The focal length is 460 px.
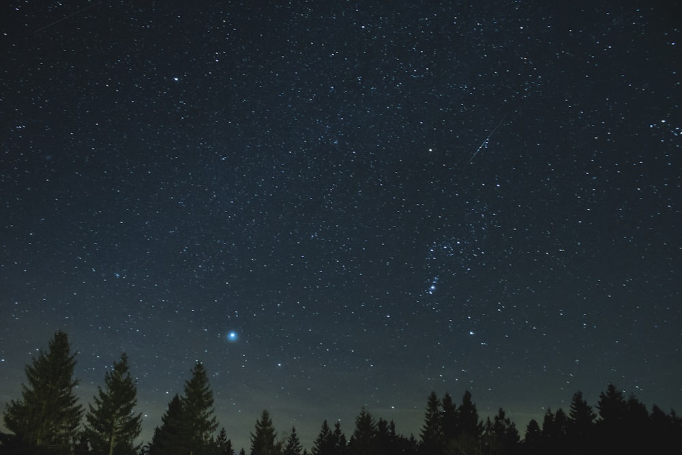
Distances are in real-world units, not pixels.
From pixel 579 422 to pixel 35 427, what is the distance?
61.6 m

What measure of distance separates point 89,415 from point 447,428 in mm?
47033

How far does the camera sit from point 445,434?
62.2 metres

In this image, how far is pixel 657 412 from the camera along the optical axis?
159 ft

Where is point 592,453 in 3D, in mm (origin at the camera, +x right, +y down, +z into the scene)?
(24857, 22395, 45344)

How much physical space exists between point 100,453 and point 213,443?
8.18m

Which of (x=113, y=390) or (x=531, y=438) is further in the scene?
(x=531, y=438)

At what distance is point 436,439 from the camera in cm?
6297

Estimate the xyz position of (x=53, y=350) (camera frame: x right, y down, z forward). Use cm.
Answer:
(-1790, 764, 2855)

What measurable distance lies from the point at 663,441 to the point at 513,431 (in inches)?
895

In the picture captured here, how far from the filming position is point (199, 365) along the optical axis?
124 ft

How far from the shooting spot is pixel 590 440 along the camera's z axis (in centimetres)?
5362

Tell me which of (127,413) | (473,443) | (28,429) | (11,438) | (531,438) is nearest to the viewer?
(11,438)

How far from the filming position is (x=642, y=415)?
1937 inches

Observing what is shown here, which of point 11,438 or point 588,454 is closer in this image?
point 11,438

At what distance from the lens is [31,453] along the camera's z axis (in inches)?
750

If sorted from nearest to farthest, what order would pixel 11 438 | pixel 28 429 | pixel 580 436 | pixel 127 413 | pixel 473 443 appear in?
pixel 11 438, pixel 28 429, pixel 127 413, pixel 473 443, pixel 580 436

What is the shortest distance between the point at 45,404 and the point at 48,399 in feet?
1.01

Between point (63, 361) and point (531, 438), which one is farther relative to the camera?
point (531, 438)

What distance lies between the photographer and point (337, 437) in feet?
223

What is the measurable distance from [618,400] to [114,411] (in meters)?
57.2

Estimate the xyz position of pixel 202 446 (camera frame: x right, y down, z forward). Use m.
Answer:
(-10.67, 16.83, 35.25)

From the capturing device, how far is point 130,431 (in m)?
31.7
